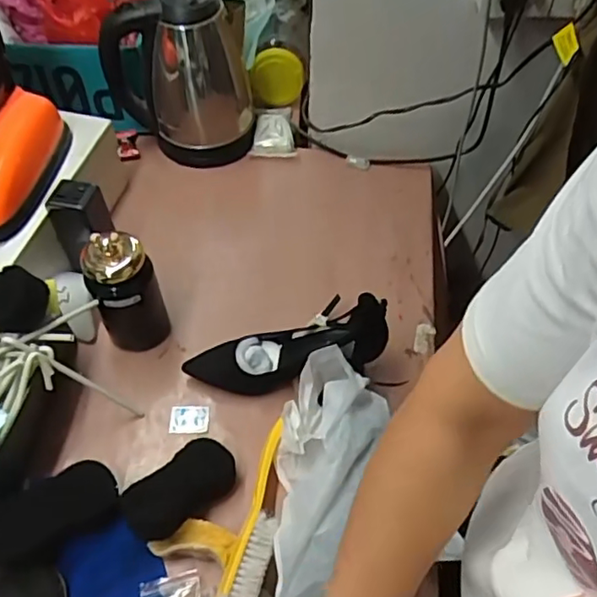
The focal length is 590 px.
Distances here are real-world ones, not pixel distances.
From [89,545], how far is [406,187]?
0.673 metres

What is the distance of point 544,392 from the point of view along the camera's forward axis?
1.094 ft

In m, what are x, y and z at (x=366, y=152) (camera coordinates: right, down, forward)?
(0.107, -0.225, 0.953)

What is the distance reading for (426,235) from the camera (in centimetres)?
88.3

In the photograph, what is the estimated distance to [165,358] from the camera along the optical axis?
2.422 feet

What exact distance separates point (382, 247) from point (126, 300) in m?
0.388

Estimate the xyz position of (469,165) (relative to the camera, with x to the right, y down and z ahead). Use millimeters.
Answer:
(273, -209, 973)

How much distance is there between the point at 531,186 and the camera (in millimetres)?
901

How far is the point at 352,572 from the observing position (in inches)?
15.29

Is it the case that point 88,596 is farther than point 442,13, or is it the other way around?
point 442,13

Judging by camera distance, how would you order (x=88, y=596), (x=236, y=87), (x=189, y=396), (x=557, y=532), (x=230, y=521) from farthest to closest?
(x=236, y=87)
(x=189, y=396)
(x=230, y=521)
(x=88, y=596)
(x=557, y=532)

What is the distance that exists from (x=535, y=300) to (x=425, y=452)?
127 millimetres

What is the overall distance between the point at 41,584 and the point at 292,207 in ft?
2.007

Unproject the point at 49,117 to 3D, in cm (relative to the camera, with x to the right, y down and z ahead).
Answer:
(-32.4, -23.2, 79.6)

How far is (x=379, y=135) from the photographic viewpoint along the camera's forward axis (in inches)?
36.53

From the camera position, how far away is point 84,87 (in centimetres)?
94.3

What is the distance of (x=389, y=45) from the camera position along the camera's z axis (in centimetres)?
105.5

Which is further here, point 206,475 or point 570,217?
point 206,475

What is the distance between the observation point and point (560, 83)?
802 millimetres

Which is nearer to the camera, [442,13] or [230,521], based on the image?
[230,521]

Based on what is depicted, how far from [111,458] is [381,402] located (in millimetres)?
313

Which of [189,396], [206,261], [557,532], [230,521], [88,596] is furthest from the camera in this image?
[206,261]

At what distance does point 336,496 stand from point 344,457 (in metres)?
0.039
